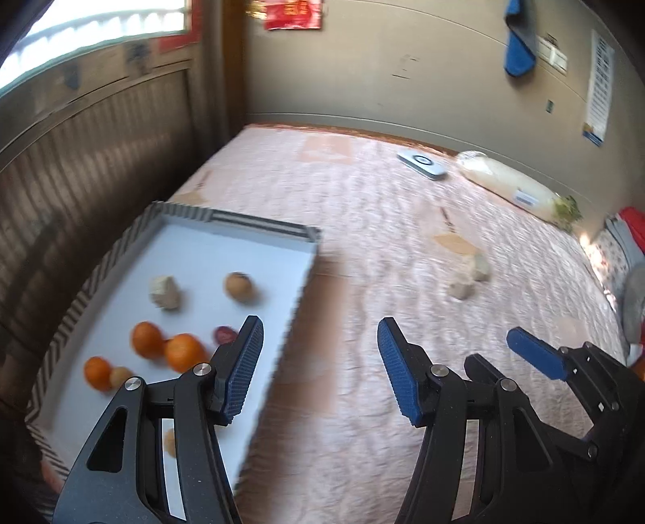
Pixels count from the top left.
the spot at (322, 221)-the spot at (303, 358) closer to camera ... spot at (303, 358)
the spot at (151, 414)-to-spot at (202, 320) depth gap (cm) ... 14.6
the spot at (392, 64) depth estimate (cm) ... 51.3
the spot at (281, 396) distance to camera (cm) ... 16.8
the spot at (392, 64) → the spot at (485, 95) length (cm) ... 31.2
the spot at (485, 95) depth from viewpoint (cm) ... 50.4
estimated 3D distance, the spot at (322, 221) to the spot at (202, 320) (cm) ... 18.0
